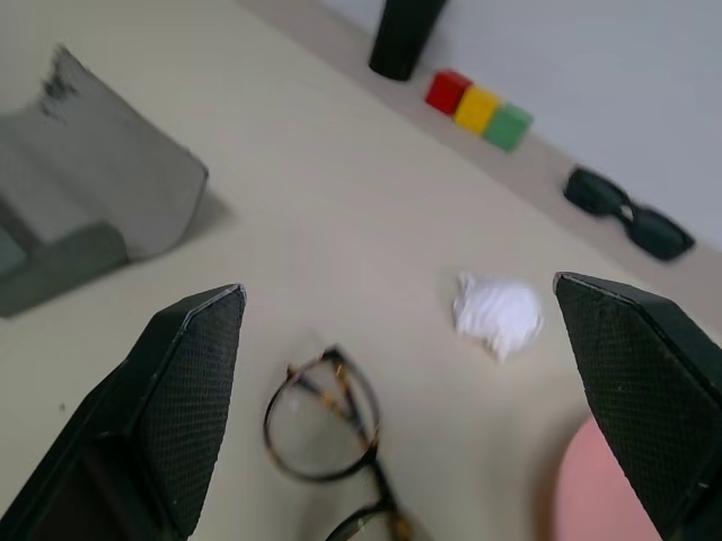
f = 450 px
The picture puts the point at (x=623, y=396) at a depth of 7.5 centimeters.
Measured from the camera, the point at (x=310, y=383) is 21.2 centimeters away.
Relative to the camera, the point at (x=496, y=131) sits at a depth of 51.9 centimeters.
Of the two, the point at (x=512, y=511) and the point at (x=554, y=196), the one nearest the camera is the point at (x=512, y=511).
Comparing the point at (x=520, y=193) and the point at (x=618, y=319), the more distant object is the point at (x=520, y=193).
